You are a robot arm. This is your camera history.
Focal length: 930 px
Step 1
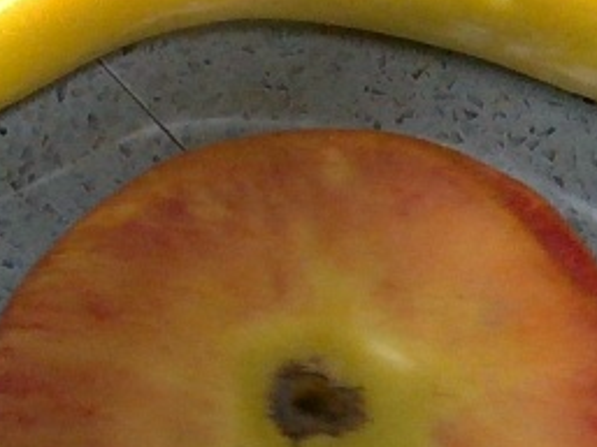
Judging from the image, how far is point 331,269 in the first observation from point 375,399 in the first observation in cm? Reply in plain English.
That's roughly 1.1 centimeters.
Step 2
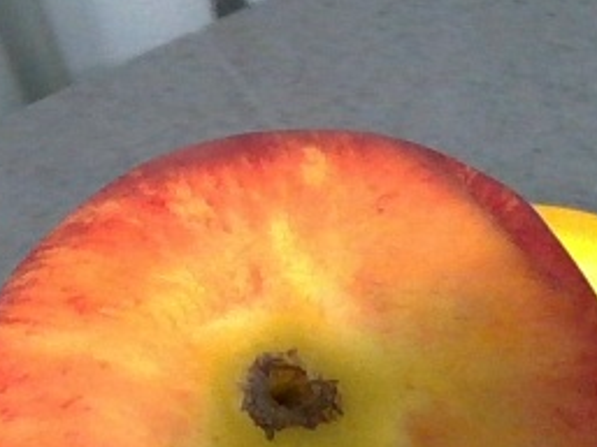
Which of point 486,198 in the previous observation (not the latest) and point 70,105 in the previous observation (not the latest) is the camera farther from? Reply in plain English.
The farther one is point 70,105 in the previous observation (not the latest).
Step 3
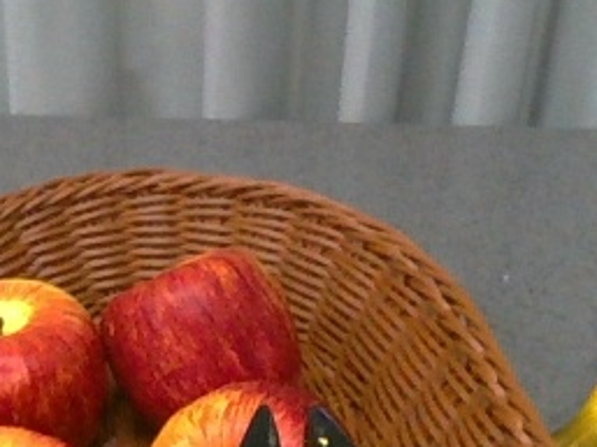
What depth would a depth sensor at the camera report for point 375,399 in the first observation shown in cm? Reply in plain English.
Somewhere near 7.4 centimeters.
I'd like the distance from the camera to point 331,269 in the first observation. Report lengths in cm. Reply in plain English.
Estimated at 7.6 centimeters.
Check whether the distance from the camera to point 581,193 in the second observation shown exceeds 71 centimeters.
no
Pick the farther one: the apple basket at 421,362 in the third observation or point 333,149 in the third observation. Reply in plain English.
That would be point 333,149 in the third observation.
